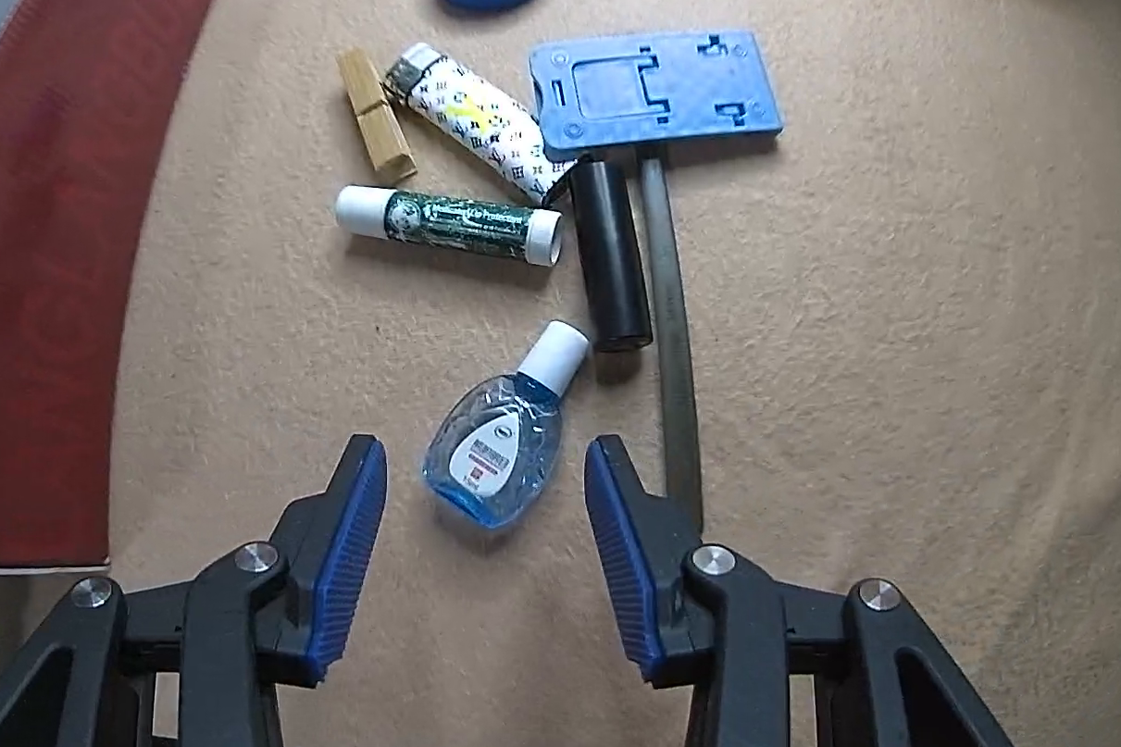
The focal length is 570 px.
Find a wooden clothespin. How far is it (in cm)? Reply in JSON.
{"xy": [374, 122], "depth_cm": 18.5}
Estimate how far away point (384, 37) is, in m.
0.213
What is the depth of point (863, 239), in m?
0.145
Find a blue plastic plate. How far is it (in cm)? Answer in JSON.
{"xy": [656, 90], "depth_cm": 15.9}
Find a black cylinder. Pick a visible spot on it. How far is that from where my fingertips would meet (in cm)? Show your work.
Where the fingertips would meet: pixel (488, 459), depth ≈ 12.9 cm
Black cylinder: pixel (609, 262), depth ≈ 14.8 cm
Ahead = object depth - fingertip depth = 14.8 - 12.9 = 1.9 cm
Right of the fingertips ≈ 3.2 cm
Down from the fingertips ≈ -4.7 cm
Total distance = sqrt(ahead^2 + right^2 + down^2) = sqrt(1.9^2 + 3.2^2 + (-4.7)^2) = 6.0 cm
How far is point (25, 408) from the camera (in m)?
0.146
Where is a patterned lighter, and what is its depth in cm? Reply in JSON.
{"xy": [472, 118], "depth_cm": 17.7}
